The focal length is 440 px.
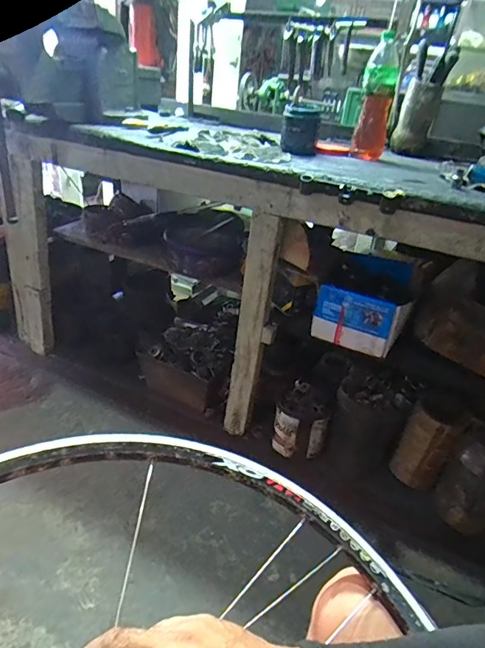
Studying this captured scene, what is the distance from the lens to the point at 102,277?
1.649 metres

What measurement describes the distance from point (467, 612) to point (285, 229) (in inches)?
37.70

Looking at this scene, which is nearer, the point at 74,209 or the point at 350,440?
the point at 350,440

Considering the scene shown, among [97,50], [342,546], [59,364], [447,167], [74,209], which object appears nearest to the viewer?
[342,546]

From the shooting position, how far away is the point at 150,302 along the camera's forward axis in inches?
68.43

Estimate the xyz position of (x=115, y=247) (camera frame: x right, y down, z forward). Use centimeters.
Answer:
(-40.0, -24.0, 137.9)

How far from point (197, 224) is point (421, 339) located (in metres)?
0.792

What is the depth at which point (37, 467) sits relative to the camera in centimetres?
45.5

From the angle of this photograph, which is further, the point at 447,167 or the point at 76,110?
the point at 76,110

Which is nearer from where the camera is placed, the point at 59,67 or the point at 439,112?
the point at 59,67

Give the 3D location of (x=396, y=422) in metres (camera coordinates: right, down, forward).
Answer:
(0.388, 0.248, 1.106)

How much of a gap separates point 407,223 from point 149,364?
2.688ft

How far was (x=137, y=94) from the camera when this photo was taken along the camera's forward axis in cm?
127.4

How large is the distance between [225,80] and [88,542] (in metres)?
1.820

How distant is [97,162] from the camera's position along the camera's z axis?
114.6cm

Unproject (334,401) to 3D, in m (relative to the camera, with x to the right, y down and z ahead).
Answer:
(0.242, 0.205, 1.156)

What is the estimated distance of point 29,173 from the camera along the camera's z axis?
4.059ft

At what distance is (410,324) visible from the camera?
102.1 centimetres

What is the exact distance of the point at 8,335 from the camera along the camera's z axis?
1644 millimetres

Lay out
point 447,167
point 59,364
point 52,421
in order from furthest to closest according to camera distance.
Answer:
point 59,364 → point 52,421 → point 447,167

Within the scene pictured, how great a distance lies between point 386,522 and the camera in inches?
45.62

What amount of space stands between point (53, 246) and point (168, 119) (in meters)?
0.622

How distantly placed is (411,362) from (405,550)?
0.469 meters
